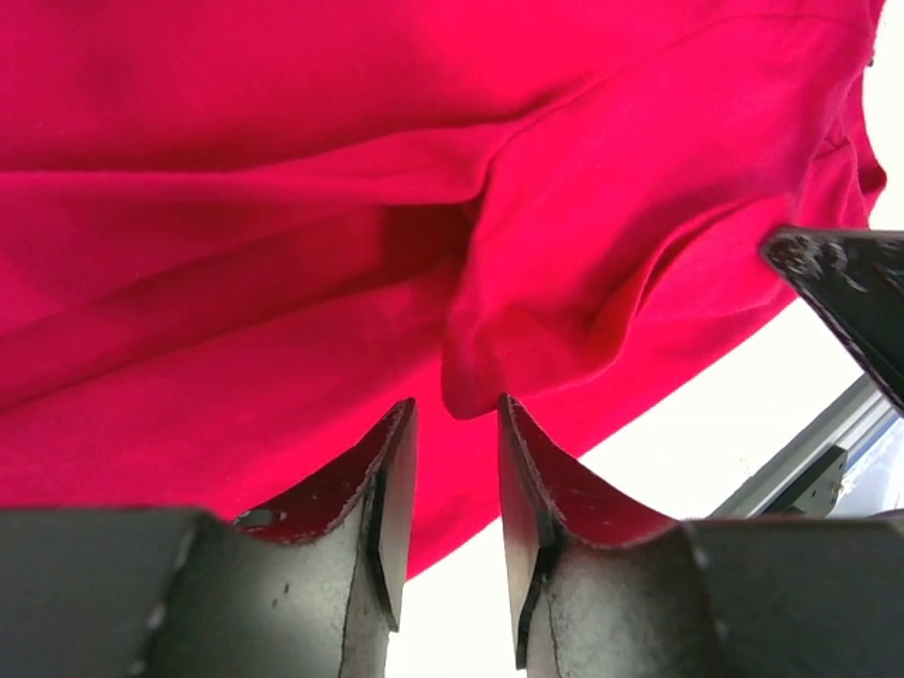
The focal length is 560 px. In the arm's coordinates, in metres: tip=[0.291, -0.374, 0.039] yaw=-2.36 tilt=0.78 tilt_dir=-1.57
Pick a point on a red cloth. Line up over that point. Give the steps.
Red cloth: at (287, 218)
Going straight down, the gripper lands at: (436, 398)
Offset right in the image ≈ -0.034 m
Offset up in the image ≈ 0.052 m
Image right, in the arm's axes = (cos(yaw), sin(yaw)) = (cos(-2.36), sin(-2.36)) = (-0.710, -0.704)
Image up, in the arm's axes = (-sin(yaw), cos(yaw)) = (0.704, -0.710)
Move = offset right × image right + offset up × image up = -0.034 × (-0.710, -0.704) + 0.052 × (0.704, -0.710) = (0.061, -0.013) m
Goal = tip + move = (0.291, -0.374) + (0.061, -0.013) = (0.352, -0.387) m
Length of the move = √(0.061² + (-0.013)²) = 0.062 m
Lined up before moving (within 0.02 m)? 0.062 ≥ 0.02, so no
